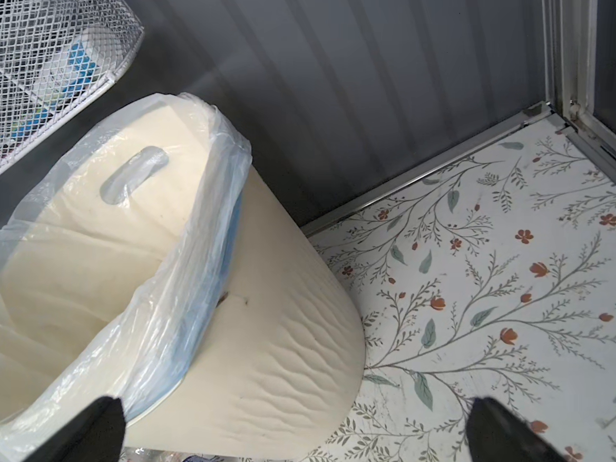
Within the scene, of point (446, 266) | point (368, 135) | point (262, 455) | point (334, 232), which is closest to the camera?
point (262, 455)

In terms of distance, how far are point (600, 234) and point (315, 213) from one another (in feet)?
1.203

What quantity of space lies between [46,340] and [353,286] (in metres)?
0.337

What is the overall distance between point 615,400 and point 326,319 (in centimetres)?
24.1

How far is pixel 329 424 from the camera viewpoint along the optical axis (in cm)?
38.0

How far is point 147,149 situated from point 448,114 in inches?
15.46

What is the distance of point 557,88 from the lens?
0.468 metres

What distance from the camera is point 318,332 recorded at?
1.046ft

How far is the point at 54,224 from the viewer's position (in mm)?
353

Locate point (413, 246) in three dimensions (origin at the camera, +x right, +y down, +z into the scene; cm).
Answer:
(13.5, 1.9, 46.3)

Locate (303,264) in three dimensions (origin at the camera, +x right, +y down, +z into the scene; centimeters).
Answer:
(-0.5, 2.7, 31.1)

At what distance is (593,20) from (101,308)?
60.8 centimetres

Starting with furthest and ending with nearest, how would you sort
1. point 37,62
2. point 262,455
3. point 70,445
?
point 262,455
point 37,62
point 70,445

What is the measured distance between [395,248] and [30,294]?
1.324 feet

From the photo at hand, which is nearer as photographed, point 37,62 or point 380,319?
point 37,62

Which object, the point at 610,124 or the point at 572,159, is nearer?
the point at 572,159

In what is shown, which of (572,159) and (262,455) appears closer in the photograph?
(262,455)

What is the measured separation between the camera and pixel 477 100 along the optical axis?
0.486m

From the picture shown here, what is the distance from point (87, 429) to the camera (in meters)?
0.078

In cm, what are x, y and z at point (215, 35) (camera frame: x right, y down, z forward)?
(-10.1, -20.0, 37.5)

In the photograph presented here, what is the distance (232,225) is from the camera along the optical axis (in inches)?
8.48

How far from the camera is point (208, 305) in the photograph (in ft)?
0.663

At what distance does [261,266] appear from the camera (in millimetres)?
248
